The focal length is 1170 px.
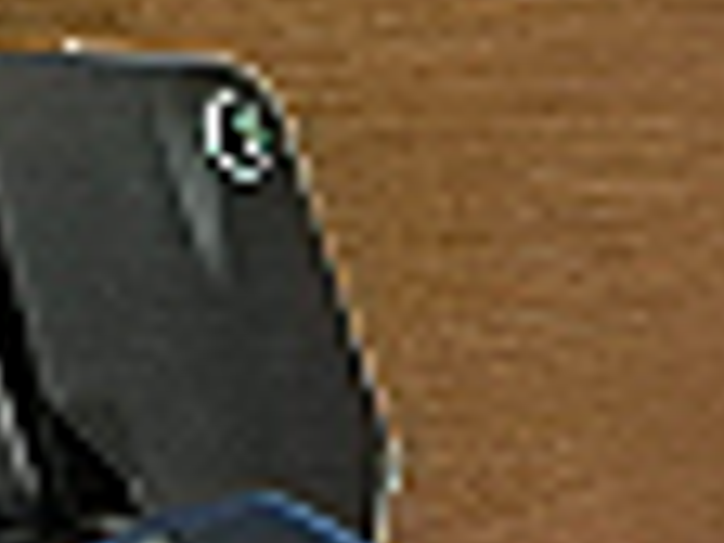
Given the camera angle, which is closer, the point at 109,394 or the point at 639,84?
the point at 109,394

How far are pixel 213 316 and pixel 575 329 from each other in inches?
31.27

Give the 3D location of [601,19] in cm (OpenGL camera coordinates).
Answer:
(28.0, 31.0, -154.3)

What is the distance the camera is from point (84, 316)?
22.87 inches

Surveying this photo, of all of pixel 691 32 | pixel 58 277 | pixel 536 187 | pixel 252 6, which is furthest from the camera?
pixel 691 32

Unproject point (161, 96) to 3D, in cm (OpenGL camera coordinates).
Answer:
(-11.3, 10.0, -66.1)

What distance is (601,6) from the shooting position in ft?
5.086

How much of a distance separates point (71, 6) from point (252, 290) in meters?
0.430

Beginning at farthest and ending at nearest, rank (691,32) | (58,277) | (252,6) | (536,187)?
(691,32)
(536,187)
(252,6)
(58,277)

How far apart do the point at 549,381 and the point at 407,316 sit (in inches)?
8.25

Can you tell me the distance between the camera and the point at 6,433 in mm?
559

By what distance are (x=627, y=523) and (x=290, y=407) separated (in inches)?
30.85

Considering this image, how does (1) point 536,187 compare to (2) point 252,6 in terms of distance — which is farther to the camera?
(1) point 536,187

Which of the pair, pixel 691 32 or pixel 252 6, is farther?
pixel 691 32

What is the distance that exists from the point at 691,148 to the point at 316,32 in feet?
2.048

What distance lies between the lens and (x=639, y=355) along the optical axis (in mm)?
1447

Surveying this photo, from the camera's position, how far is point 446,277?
1248 millimetres

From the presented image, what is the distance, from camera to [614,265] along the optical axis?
1.451m

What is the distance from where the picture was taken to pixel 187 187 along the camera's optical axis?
65.7 cm

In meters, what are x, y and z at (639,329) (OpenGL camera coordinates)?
(0.304, -0.065, -1.459)

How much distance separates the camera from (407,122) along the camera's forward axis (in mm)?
1261

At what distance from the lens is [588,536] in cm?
131.3

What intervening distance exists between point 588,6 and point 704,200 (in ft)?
0.951
